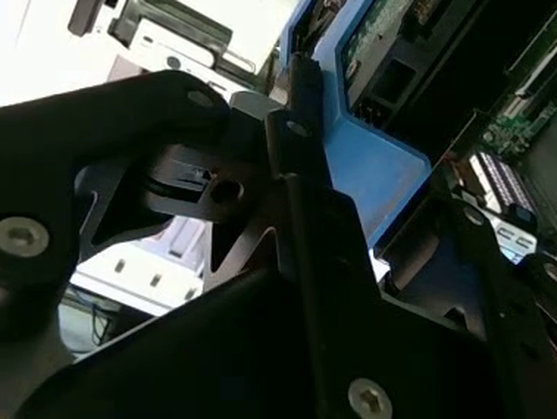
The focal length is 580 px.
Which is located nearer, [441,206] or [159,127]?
[159,127]

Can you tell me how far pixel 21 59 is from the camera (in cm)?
49.7

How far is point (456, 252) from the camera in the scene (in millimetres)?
111

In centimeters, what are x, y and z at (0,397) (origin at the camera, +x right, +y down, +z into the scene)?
(-3.0, 2.0, 6.6)

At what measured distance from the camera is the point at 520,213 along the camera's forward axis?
1.267 feet

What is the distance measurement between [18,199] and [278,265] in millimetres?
36

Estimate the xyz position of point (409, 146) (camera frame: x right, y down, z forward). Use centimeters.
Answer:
(3.0, -1.4, 13.0)

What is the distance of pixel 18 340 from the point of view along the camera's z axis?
0.234ft

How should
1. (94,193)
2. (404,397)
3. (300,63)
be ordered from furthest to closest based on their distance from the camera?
(300,63), (94,193), (404,397)

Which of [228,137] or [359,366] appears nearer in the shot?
[359,366]

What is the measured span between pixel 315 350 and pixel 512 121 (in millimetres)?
470

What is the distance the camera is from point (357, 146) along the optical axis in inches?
5.04

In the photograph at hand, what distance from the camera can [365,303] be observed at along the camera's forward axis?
0.259 ft

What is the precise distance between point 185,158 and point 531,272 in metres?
0.071

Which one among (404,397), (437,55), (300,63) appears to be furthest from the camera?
(300,63)

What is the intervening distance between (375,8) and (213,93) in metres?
0.059

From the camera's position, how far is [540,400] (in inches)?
3.09

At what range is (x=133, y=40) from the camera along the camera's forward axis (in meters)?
0.307

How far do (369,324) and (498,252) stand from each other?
4.9 cm

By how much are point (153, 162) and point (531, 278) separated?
0.075 m

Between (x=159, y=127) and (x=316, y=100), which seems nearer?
(x=159, y=127)

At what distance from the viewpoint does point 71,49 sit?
19.27 inches

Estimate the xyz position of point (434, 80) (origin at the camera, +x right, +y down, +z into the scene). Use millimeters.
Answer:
(36, -29, 129)
